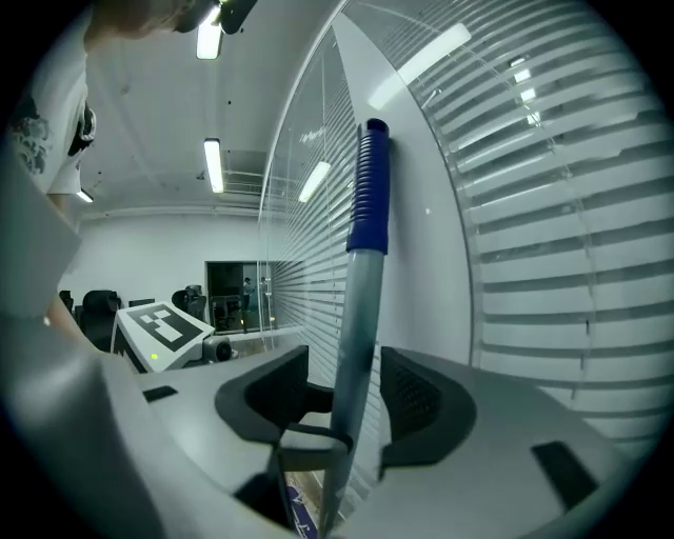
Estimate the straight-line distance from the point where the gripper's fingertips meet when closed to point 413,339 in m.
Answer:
0.092

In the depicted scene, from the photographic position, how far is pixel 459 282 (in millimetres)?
107

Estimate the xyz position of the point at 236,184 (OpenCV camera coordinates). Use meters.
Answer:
(-2.142, -1.758, 2.720)

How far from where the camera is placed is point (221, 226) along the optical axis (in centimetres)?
305.6

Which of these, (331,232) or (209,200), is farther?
(209,200)

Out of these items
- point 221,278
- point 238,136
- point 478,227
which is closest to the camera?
point 478,227

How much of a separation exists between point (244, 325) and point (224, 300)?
2.546 feet

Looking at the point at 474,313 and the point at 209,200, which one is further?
the point at 209,200

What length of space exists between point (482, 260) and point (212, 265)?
418.8 centimetres

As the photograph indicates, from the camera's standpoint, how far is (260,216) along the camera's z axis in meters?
2.470

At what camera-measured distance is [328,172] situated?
330 mm

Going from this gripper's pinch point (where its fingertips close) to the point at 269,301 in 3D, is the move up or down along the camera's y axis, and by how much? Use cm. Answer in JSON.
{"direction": "down", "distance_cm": 18.9}

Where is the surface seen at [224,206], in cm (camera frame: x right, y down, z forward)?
(-248.8, -135.8, 286.8)

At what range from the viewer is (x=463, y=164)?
0.097m

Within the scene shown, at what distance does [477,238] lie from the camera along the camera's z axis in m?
0.097

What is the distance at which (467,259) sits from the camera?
10.3 cm

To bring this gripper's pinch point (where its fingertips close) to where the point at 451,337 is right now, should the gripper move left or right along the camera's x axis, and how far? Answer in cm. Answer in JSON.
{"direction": "right", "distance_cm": 9.9}

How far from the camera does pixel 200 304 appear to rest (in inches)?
82.22

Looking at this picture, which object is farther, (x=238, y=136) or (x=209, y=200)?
(x=209, y=200)

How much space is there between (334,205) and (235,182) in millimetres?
3535

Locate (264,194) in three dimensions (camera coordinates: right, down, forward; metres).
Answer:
(-0.998, -1.003, 1.883)

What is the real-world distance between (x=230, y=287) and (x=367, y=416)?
13.111 ft

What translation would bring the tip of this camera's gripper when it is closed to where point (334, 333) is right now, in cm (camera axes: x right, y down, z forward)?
(-0.4, 7.8, 20.7)

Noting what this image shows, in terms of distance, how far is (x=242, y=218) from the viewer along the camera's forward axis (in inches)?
130.11

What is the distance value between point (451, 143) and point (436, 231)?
0.084 meters

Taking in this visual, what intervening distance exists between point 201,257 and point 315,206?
383.6 centimetres

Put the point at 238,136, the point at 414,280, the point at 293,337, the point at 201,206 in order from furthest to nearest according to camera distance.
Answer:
the point at 201,206 → the point at 238,136 → the point at 293,337 → the point at 414,280
